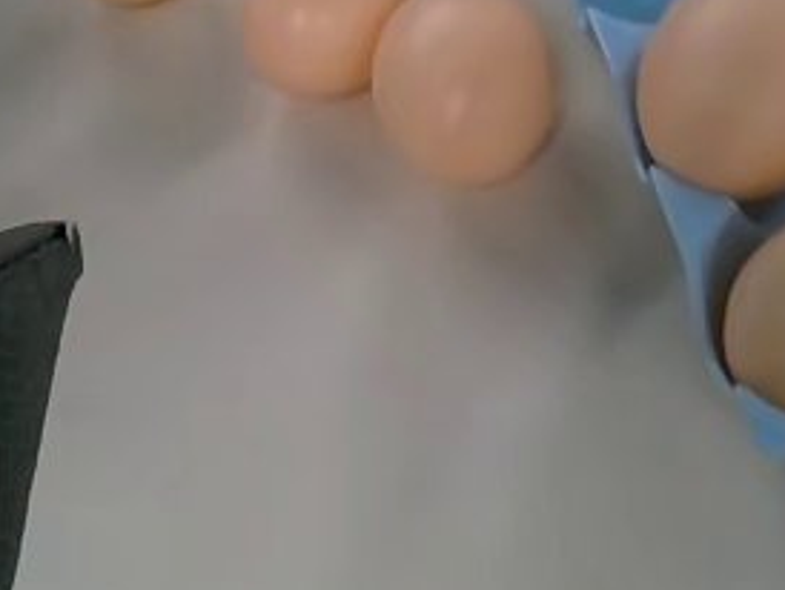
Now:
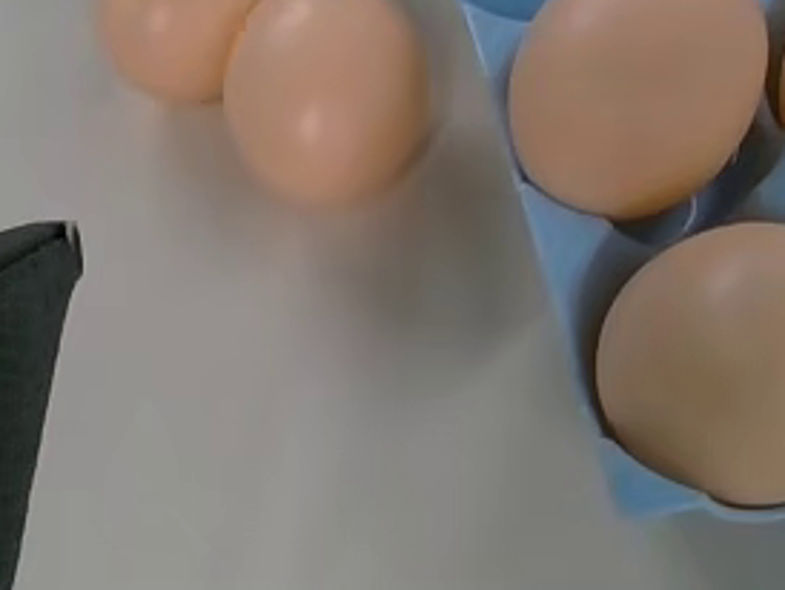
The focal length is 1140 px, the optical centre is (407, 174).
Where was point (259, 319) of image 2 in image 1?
[393, 295]
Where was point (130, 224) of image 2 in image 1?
[268, 210]
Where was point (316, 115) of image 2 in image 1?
[458, 106]
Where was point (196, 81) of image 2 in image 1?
[337, 78]
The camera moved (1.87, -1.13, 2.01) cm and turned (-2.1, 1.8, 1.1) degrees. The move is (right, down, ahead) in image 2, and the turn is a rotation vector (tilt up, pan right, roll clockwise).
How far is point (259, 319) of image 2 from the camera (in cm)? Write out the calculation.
Same point in image 1: (393, 295)
Lens distortion: small
Without the rotation = (393, 295) rotated by (2.1, -1.8, -1.1) degrees = (359, 254)
Shift in x = 359 - 259 = 100 px
Pixels from centre = 359 - 407 = -48 px
Depth = (focal length · move right - pixels from centre · move ahead) / shift = (1140 · 1.87 - (-48) · 2.01) / 100 = (2131.8 - (-96.48)) / 100 = 2228.28 / 100 = 22.3 cm
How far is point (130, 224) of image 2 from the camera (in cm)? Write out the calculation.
Same point in image 1: (268, 210)
Lens distortion: small
Without the rotation = (268, 210) rotated by (2.1, -1.8, -1.1) degrees = (232, 171)
Shift in x = 232 - 130 = 102 px
Pixels from centre = 232 - 407 = -175 px
Depth = (focal length · move right - pixels from centre · move ahead) / shift = (1140 · 1.87 - (-175) · 2.01) / 102 = (2131.8 - (-351.75)) / 102 = 2483.55 / 102 = 24.3 cm
